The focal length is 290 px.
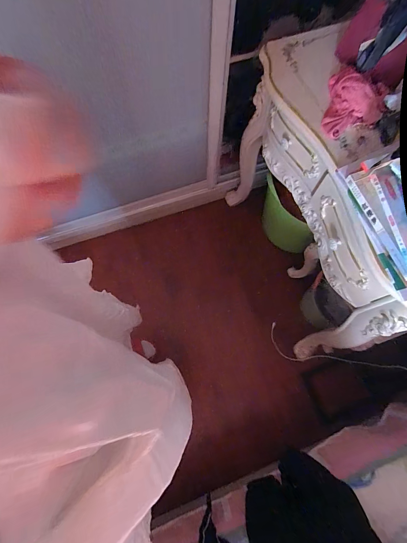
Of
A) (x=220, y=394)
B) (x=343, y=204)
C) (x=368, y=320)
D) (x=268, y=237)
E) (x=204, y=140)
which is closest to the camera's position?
(x=343, y=204)

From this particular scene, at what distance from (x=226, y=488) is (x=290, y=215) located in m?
1.023

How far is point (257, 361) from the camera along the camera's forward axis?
1.244 meters

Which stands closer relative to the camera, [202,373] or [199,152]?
[199,152]

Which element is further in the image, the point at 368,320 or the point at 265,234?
the point at 265,234

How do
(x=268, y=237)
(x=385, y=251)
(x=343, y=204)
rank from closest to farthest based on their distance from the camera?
(x=385, y=251) → (x=343, y=204) → (x=268, y=237)

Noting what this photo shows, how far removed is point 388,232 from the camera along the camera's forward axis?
52.9cm

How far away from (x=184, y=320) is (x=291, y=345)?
1.657 ft

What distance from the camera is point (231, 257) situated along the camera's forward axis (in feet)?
4.638

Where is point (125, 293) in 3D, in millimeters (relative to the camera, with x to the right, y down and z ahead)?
(-374, 106, 1376)

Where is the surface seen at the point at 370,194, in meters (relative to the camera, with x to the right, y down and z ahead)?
(0.315, -0.146, 0.543)

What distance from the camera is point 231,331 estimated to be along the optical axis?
4.399ft

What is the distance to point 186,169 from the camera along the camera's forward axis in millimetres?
1142

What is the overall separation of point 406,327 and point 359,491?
377 mm

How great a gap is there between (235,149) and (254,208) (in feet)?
0.945

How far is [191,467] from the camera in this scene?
3.414 ft

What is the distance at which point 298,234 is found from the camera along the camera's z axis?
4.114 feet

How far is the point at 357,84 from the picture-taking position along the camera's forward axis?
0.632 meters

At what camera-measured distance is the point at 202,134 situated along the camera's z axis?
3.374ft

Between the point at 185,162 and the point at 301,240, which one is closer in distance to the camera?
the point at 185,162

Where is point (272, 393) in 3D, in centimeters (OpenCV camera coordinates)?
(28.1, 49.4, 116.4)

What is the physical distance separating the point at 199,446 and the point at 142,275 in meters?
0.771

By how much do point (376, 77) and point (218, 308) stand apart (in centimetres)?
101.6
